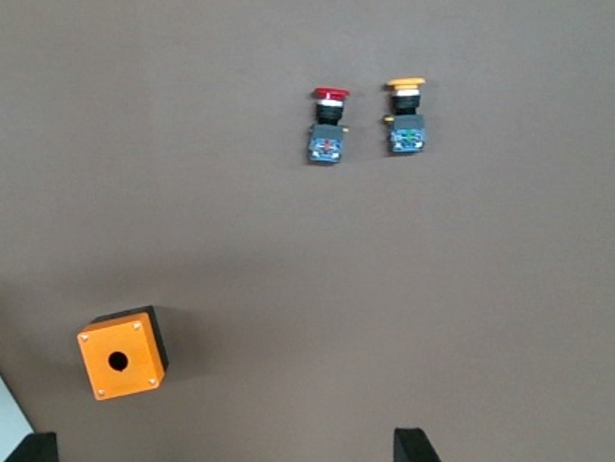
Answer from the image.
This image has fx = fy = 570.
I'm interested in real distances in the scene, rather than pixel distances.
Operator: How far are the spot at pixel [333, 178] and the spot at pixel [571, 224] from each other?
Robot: 27 cm
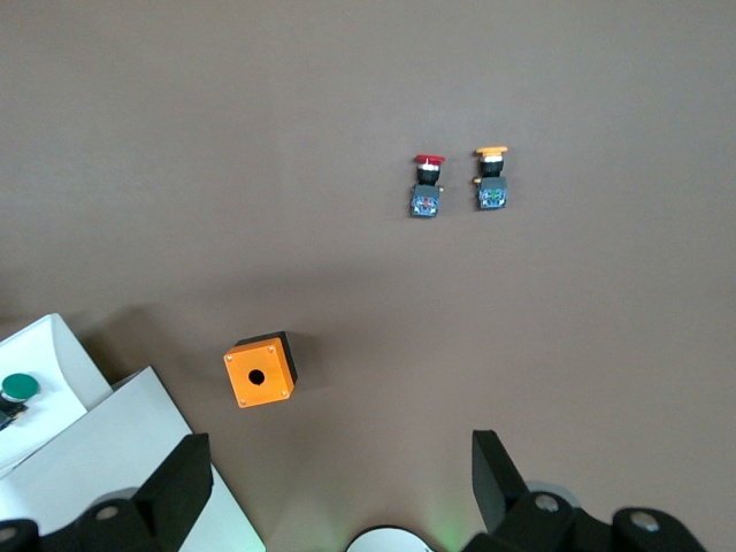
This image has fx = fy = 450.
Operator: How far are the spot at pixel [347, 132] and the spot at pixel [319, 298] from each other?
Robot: 23 cm
